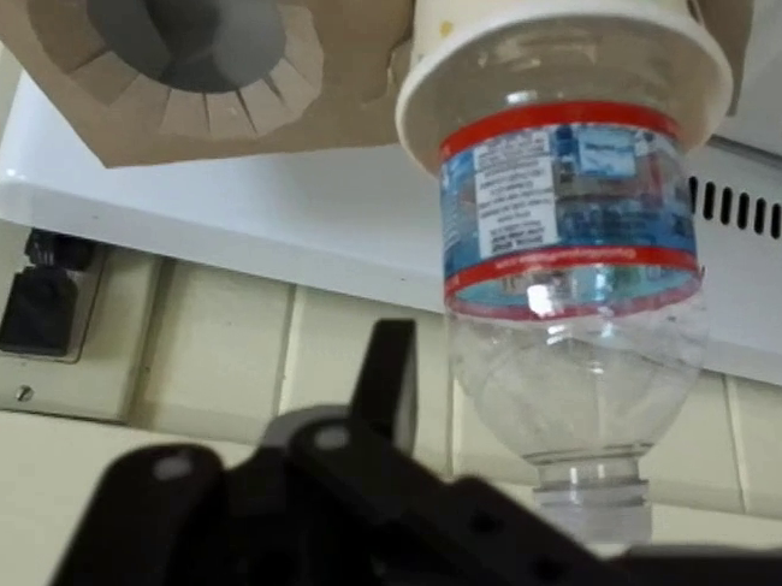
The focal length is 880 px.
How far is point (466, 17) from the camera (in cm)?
19.9
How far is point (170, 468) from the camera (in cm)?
10.5
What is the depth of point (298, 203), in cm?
38.5
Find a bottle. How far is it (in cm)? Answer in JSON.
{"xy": [576, 319], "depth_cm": 19.4}
